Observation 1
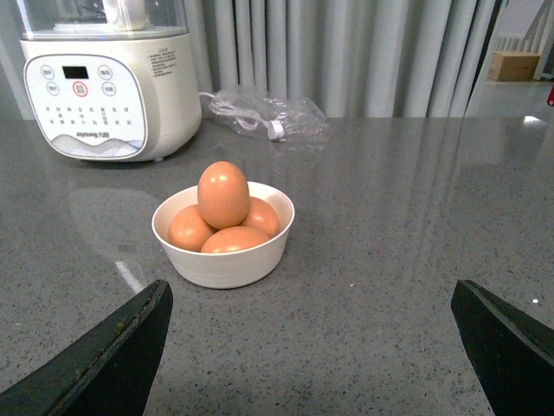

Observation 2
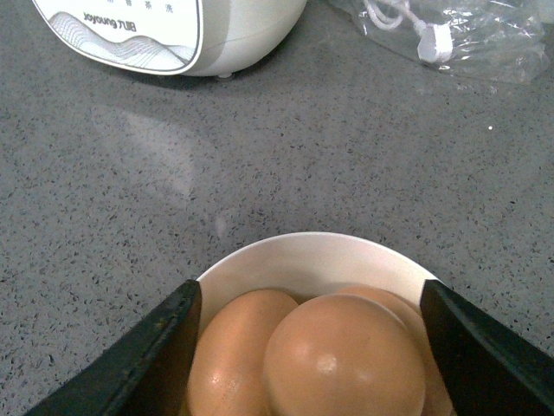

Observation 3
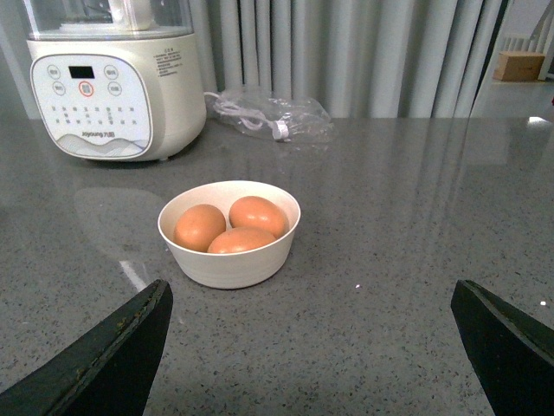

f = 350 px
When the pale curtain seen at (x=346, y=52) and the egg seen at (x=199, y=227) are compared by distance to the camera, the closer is the egg.
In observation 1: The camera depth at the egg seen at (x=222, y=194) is two hundred sixty-eight millimetres.
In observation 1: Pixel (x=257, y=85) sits six hundred eighty-two millimetres from the camera.
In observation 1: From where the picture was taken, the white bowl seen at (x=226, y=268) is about two hundred fifty-one millimetres away.
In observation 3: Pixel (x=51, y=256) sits three hundred sixteen millimetres from the camera.
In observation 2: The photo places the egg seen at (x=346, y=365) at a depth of seventy-five millimetres.
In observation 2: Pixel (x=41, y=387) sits one hundred forty-seven millimetres from the camera.
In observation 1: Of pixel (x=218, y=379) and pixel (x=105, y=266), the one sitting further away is pixel (x=105, y=266).
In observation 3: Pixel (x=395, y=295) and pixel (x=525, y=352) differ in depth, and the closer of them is pixel (x=525, y=352).
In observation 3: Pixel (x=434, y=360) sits two hundred eighteen millimetres from the camera.
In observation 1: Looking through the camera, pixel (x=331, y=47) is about six hundred fifty-four millimetres away.
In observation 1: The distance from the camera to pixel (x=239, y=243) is two hundred fifty-nine millimetres.
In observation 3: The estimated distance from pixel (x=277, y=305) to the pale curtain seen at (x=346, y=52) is five hundred forty-nine millimetres.
